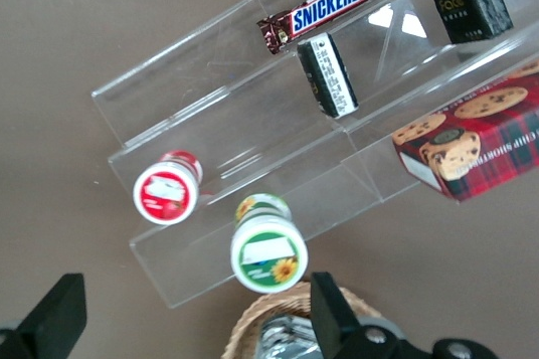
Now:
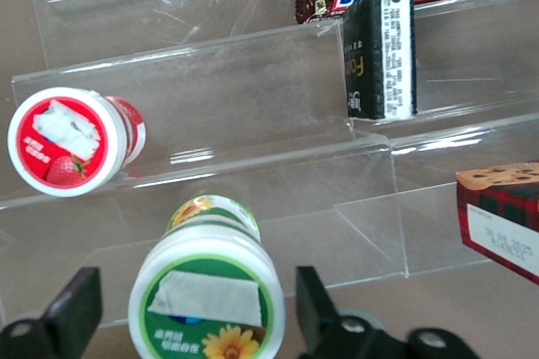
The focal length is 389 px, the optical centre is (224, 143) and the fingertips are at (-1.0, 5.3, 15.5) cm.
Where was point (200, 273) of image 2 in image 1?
[259, 241]
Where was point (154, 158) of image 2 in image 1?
[211, 178]
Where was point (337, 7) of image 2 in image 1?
[294, 34]
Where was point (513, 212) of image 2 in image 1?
[414, 155]
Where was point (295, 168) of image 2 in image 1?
[295, 163]
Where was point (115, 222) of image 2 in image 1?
[205, 226]
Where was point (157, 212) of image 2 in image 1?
[226, 212]
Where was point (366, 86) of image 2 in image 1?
[322, 99]
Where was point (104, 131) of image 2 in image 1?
[184, 182]
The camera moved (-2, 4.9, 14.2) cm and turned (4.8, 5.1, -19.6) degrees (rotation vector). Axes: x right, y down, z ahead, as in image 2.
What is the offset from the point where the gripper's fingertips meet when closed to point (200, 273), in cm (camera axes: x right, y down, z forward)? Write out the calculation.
Match in image 1: (259, 241)
Lens distortion: small
Without the rotation = (259, 241) rotated by (-4.8, -5.1, 19.6) degrees = (184, 276)
Disparity in x = 184 - 200 = -16 px
Pixels from centre = 184 - 224 = -40 px
Depth = (focal length * move right - pixels from centre * move ahead) / disparity = (389 * (-2) - (-40) * 14.2) / (-16) = (-778 - (-568)) / (-16) = -210 / (-16) = 13.1 cm
Right of the camera = (x - centre x) * depth / focal length = (200 - 224) * 13.1 / 389 = -0.8 cm
Down from the camera = (y - centre y) * depth / focal length = (273 - 143) * 13.1 / 389 = 4.4 cm
Offset = (right, down, depth) - fingertips = (-0.8, 4.4, 13.1) - (-1.0, 5.3, 15.5) = (0.2, -0.9, -2.4) cm
Between the fingers? maybe
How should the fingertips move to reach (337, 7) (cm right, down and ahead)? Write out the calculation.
Match in image 1: (294, 34)
Lens distortion: small
Without the rotation = (294, 34) rotated by (-4.8, -5.1, 19.6) degrees = (284, 92)
Disparity in y = 92 - 7 = 85 px
Pixels from centre = 92 - 143 = -51 px
Depth = (focal length * move down - pixels from centre * move ahead) / disparity = (389 * 4.9 - (-51) * 14.2) / 85 = (1906.1 - (-724.2)) / 85 = 2630.3 / 85 = 30.9 cm
Right of the camera: about 9.1 cm
Down from the camera: about -10.9 cm
Offset = (right, down, depth) - fingertips = (9.1, -10.9, 30.9) - (-1.0, 5.3, 15.5) = (10.1, -16.2, 15.4) cm
Between the fingers? no
